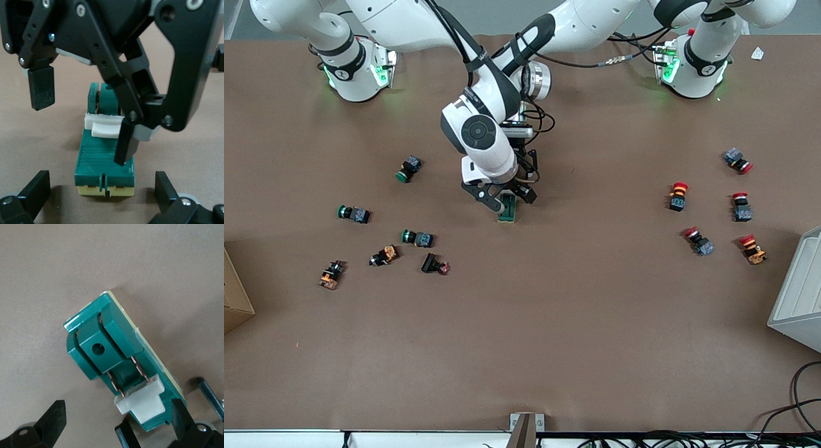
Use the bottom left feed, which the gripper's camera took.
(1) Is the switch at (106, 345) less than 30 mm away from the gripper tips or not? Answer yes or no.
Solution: no
